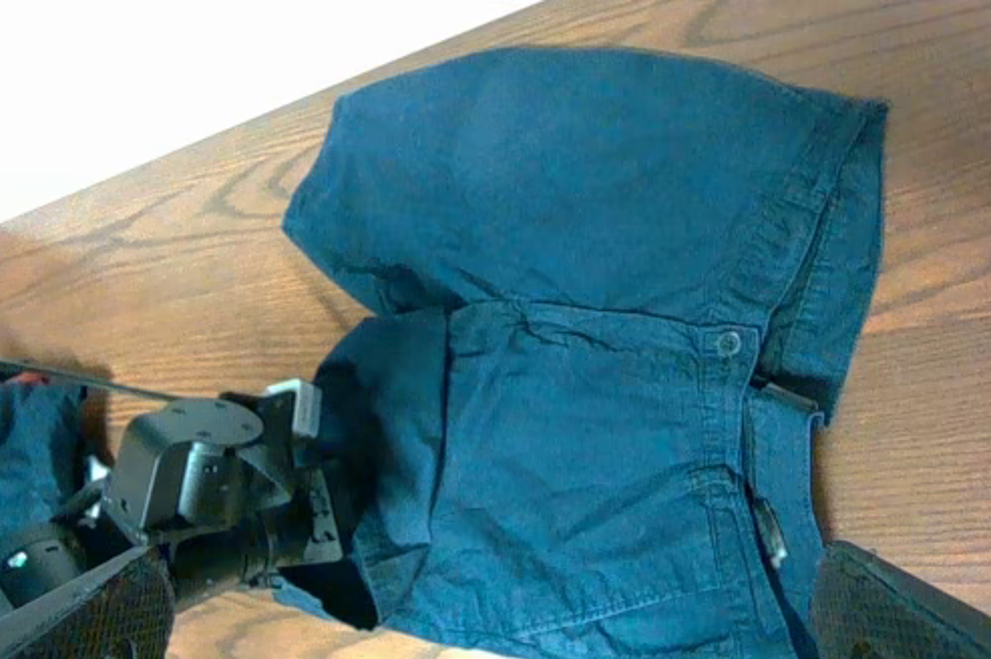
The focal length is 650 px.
Input: How much do the fingers need to go left or right to get in line with the navy fabric at x=593, y=211? Answer in mm. Digits only. Use signs: + is right.
Output: 79
Input: Tell me how much farther the gripper must advance to line up with the navy fabric at x=593, y=211. Answer in mm. Digits only.
Output: 425
